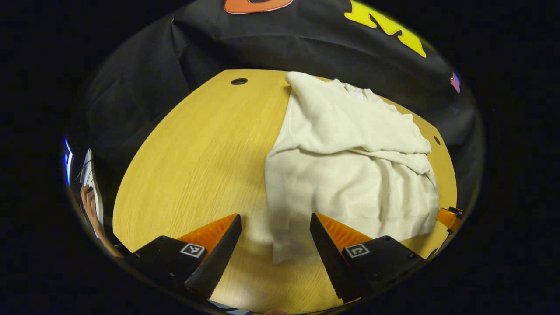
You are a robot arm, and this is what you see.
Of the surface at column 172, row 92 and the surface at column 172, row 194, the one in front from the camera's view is the surface at column 172, row 194.
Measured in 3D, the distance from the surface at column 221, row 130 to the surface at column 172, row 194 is 14.9 centimetres.
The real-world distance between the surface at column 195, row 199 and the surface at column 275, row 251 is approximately 13.1 centimetres.
